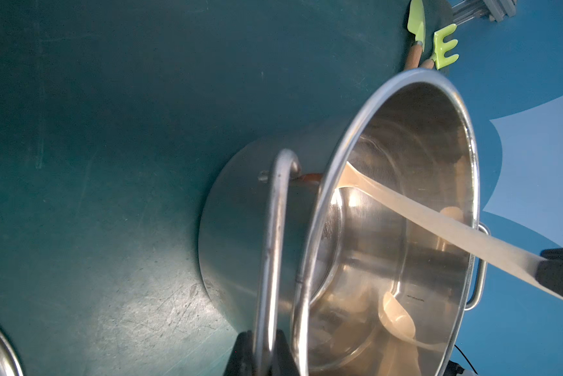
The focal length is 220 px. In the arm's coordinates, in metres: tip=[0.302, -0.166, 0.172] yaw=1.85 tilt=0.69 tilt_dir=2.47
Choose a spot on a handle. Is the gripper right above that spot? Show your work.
Handle: at (275, 223)
Spot straight below the gripper: (180, 240)
Gap right in the image ≈ -0.002 m
Gap up in the image ≈ 0.043 m
Image right, in the arm's axes = (cos(yaw), sin(yaw)) = (cos(1.85), sin(1.85)) = (-0.276, 0.961)
Image up, in the arm's axes = (-sin(yaw), cos(yaw)) = (-0.961, -0.276)
Move = gap right × image right + gap up × image up = -0.002 × (-0.276, 0.961) + 0.043 × (-0.961, -0.276) = (-0.041, -0.014) m
Goal = tip + move = (0.302, -0.166) + (-0.041, -0.014) = (0.261, -0.180) m
Length of the move = √((-0.041)² + (-0.014)²) = 0.043 m
Lined up (within 0.02 m)? 0.043 ≥ 0.02, so no
